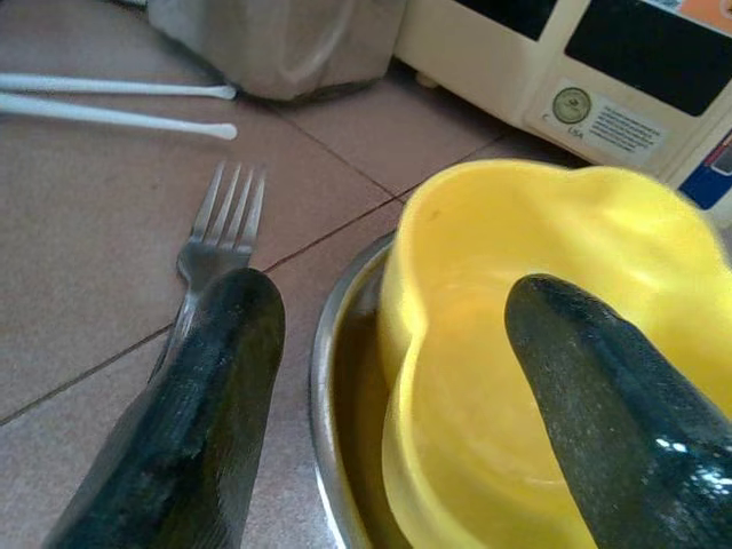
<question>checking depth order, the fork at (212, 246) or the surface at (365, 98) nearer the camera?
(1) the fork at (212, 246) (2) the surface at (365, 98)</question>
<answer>(1)</answer>
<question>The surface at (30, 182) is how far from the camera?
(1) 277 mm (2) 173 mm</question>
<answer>(2)</answer>
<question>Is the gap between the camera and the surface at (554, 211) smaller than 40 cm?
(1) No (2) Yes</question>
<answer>(2)</answer>
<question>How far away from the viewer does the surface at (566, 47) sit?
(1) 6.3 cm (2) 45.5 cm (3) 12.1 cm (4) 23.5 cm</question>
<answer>(4)</answer>
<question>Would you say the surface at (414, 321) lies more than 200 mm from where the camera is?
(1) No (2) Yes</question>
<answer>(1)</answer>
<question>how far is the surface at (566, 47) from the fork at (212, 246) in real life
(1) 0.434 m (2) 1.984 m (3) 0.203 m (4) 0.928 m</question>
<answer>(3)</answer>
